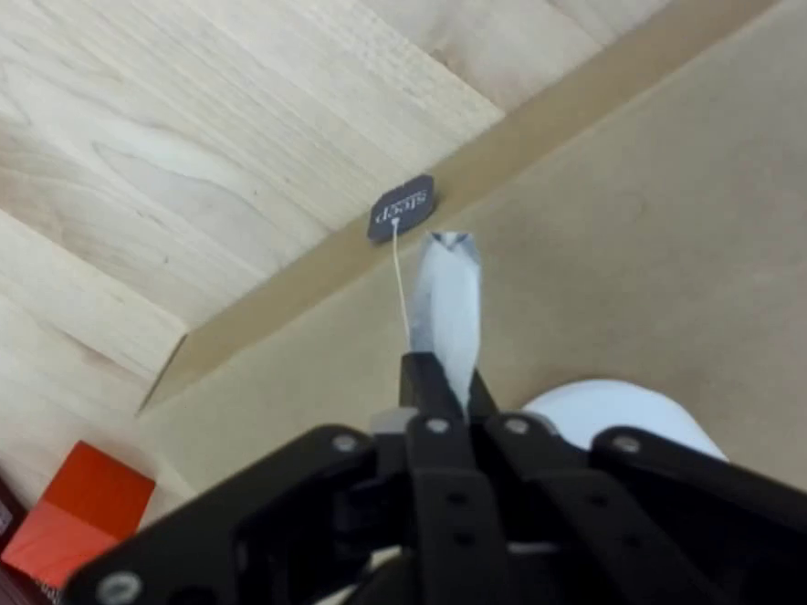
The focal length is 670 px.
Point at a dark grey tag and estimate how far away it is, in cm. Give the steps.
Location: (403, 209)
Endpoints: (367, 228), (436, 190)
Span in pixels = √((436 − 367)² + (228 − 190)²) = 79 px
Actual span ≈ 3.3 cm
Depth = focal length × actual span / span in pixels = 670 × 3.3 / 79 = 28.0 cm
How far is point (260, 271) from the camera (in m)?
0.325
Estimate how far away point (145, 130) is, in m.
0.299
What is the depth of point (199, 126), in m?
0.296
